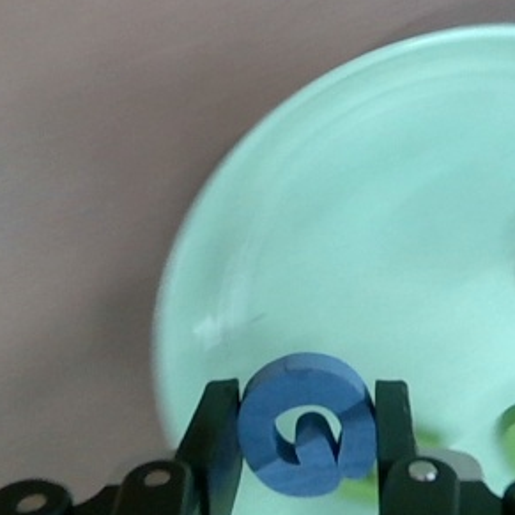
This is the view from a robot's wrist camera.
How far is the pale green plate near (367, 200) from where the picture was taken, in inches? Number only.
8.5
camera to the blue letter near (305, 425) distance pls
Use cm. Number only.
14.4
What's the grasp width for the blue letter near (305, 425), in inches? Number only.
1.1
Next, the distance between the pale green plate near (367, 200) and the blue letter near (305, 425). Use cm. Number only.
8.6
